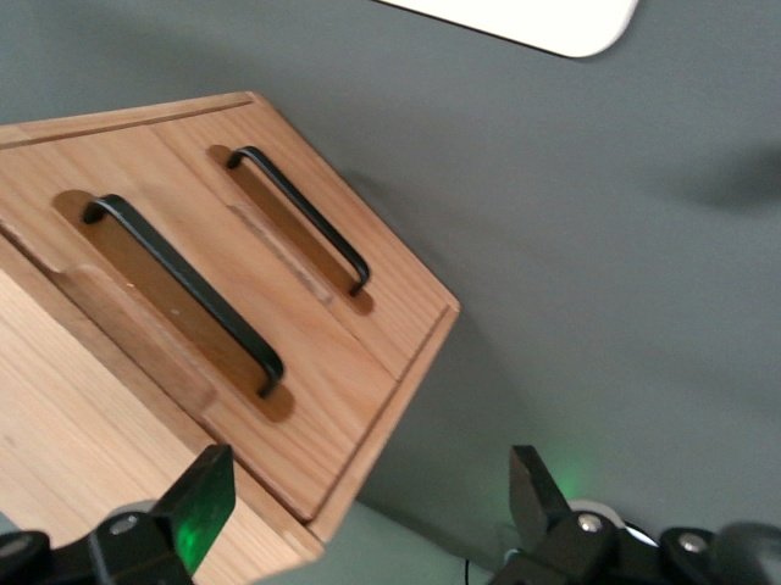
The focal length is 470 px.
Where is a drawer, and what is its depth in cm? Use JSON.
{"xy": [294, 438], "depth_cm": 31.7}
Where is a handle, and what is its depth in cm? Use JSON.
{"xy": [123, 212], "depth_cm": 28.8}
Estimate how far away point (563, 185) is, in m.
0.45
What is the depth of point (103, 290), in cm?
29.2
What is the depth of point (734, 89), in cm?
36.9
